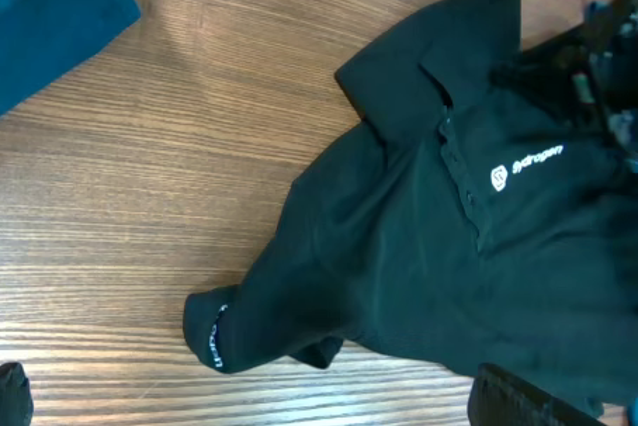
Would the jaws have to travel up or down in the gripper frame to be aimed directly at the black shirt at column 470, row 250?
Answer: Down
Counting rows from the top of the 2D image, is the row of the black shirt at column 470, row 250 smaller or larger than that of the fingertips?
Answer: Smaller
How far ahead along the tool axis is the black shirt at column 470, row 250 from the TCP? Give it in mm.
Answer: 275 mm
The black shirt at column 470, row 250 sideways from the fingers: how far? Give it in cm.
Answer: Right: 18.8 cm
